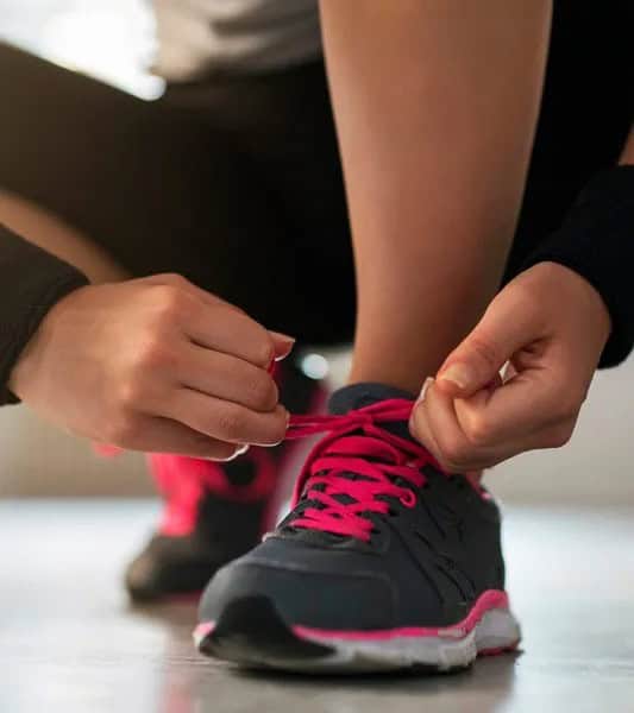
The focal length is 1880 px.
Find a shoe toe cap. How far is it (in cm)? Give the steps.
Pixel: (302, 593)
Opposite edges: (207, 588), (393, 600)
Size in the image = √((393 − 207)² + (600 − 588)²) = 186 px
Real size ≈ 9.3 cm
Depth = focal length × real size / size in the image = 1880 × 9.3 / 186 = 94.0 cm
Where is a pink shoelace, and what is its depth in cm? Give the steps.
Pixel: (358, 461)
Opposite edges: (303, 527), (412, 402)
Size in the image = √((412 − 303)² + (527 − 402)²) = 166 px
Real size ≈ 9.0 cm
Depth = focal length × real size / size in the image = 1880 × 9.0 / 166 = 101.9 cm
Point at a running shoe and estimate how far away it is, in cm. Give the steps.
Pixel: (368, 557)
Opposite edges: (227, 660), (475, 481)
Size in the image = √((475 − 227)² + (660 − 481)²) = 306 px
Real size ≈ 15.8 cm
Depth = focal length × real size / size in the image = 1880 × 15.8 / 306 = 97.1 cm
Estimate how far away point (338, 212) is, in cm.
135.4
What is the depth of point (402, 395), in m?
1.047
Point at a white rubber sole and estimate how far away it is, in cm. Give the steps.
Pixel: (384, 649)
Opposite edges: (203, 651), (520, 637)
Size in the image = √((520 − 203)² + (651 − 637)²) = 317 px
Real size ≈ 16.0 cm
Depth = focal length × real size / size in the image = 1880 × 16.0 / 317 = 94.9 cm
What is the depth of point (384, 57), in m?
1.020
